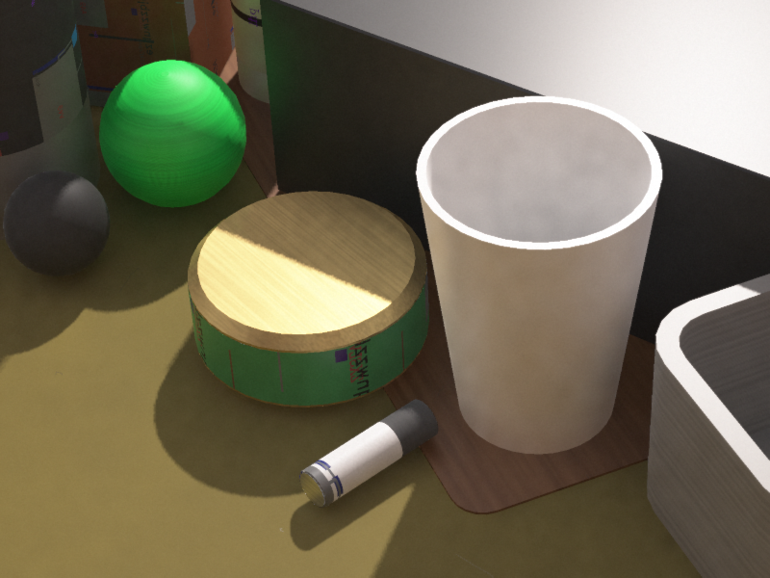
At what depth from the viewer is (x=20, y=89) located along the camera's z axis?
2.515 ft

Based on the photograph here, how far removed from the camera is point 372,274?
72.8 centimetres

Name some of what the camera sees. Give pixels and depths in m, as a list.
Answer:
- can [309, 299]: 0.720 m
- cup [538, 298]: 0.649 m

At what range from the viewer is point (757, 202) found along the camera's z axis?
677 millimetres

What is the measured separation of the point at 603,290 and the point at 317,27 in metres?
0.165

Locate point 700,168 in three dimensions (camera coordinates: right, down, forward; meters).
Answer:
(0.103, -0.040, 0.683)

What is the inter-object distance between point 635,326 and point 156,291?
0.589 ft

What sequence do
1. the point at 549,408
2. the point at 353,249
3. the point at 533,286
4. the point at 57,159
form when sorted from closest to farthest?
the point at 533,286
the point at 549,408
the point at 353,249
the point at 57,159

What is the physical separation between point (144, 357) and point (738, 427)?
9.25 inches

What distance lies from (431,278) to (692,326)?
14.5cm

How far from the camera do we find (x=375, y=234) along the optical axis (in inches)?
29.31

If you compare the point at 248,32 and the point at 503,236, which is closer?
the point at 503,236

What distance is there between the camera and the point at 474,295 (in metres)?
0.659

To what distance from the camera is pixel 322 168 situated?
79.6 cm

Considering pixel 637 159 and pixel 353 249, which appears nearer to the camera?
pixel 637 159

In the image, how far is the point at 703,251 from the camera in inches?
27.75

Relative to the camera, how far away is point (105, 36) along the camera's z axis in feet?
2.758

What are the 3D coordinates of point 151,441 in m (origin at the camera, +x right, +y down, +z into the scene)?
(-0.081, 0.053, 0.722)
